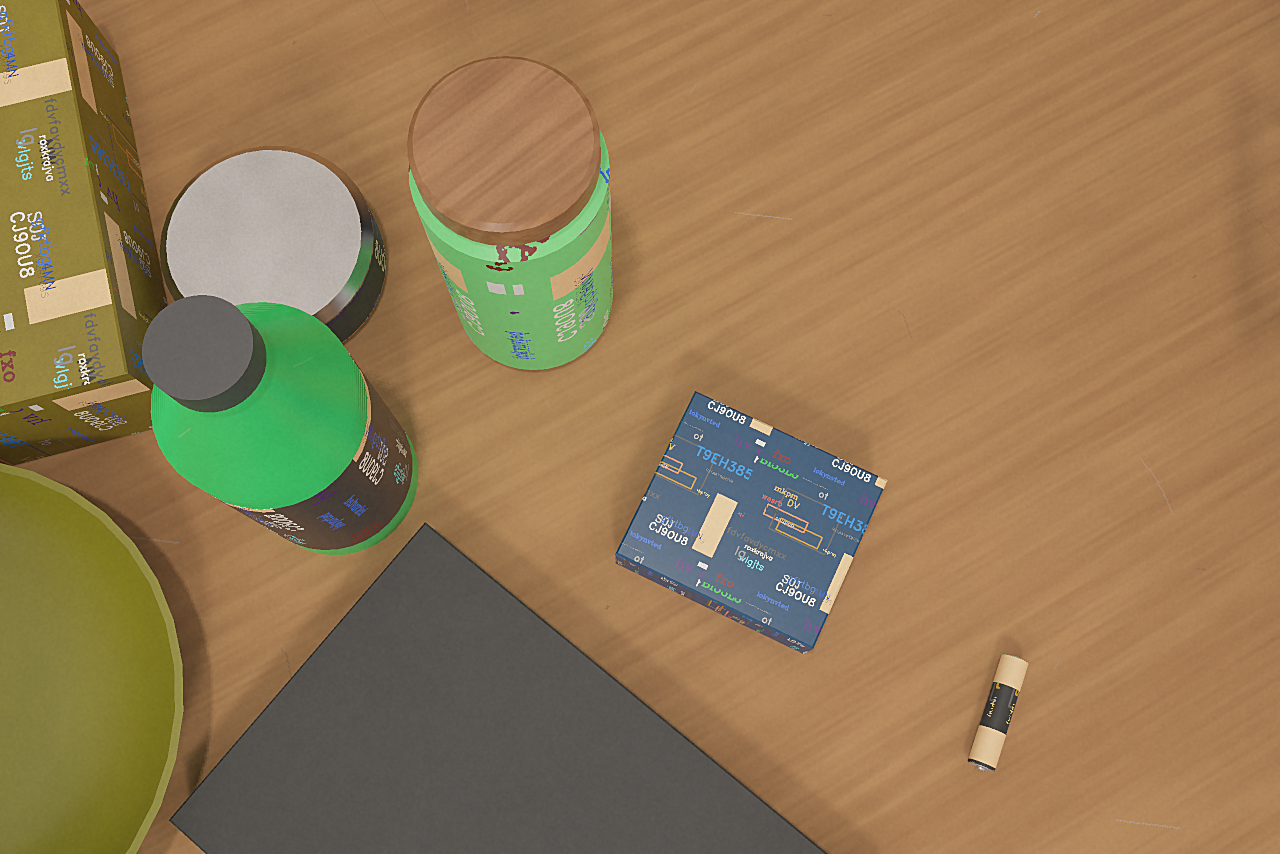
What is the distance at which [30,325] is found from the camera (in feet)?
1.454

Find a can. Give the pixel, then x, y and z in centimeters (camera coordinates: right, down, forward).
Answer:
(276, 237), at (-14.4, -7.5, 48.7)

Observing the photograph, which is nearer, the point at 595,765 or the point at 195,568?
the point at 595,765

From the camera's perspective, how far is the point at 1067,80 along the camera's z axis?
54.7cm

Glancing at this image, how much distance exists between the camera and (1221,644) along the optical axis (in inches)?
19.16

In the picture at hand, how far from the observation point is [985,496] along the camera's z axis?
0.500m

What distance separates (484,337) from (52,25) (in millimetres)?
205

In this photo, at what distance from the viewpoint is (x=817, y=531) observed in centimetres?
46.8

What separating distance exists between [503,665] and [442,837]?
0.211 feet

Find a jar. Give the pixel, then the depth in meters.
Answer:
(516, 207), 0.374 meters

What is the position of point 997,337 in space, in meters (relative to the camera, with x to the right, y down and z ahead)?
(0.151, -0.038, 0.517)

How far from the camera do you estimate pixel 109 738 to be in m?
0.466

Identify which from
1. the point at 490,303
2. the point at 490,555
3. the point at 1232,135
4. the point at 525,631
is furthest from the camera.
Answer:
the point at 1232,135

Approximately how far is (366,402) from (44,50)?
0.208m

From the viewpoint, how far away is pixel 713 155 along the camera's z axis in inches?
21.11

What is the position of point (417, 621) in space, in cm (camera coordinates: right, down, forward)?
(-8.4, 7.3, 46.1)

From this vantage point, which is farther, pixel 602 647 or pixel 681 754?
pixel 602 647

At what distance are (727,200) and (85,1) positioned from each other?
0.303 meters

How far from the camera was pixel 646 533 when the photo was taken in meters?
0.467
